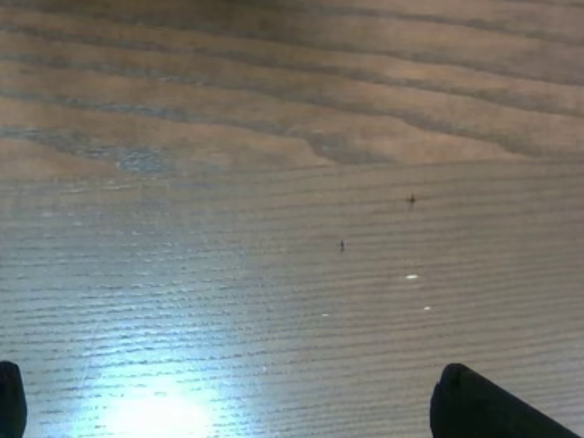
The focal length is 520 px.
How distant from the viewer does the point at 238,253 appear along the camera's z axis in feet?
0.716

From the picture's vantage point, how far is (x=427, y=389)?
0.260m

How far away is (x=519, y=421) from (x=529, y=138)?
0.207 m

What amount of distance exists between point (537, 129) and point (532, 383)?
128mm

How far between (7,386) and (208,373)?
142 millimetres

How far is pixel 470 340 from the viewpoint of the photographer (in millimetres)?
263

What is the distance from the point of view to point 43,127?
18.5cm

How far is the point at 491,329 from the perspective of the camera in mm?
266

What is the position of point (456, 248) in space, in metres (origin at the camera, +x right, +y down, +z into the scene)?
(0.075, 0.014, 0.252)

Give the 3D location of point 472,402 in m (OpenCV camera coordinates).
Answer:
(0.028, 0.029, 0.086)

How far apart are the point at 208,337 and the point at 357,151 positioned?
0.103 m

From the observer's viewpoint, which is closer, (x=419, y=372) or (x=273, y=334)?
(x=273, y=334)

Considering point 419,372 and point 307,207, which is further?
point 419,372

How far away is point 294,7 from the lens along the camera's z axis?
20.9 centimetres

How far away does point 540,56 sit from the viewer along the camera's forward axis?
0.820ft

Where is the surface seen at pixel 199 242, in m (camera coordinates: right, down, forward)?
(-0.039, 0.010, 0.212)

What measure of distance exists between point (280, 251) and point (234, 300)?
0.029 meters

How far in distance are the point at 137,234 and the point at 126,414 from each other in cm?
7.8

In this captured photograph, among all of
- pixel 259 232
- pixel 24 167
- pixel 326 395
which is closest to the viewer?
pixel 24 167

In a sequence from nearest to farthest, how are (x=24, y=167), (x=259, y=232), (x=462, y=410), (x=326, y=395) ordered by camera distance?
(x=462, y=410) < (x=24, y=167) < (x=259, y=232) < (x=326, y=395)

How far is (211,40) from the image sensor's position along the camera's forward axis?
0.201 meters

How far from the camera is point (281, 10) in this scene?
208 millimetres

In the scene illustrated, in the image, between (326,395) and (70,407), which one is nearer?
(70,407)
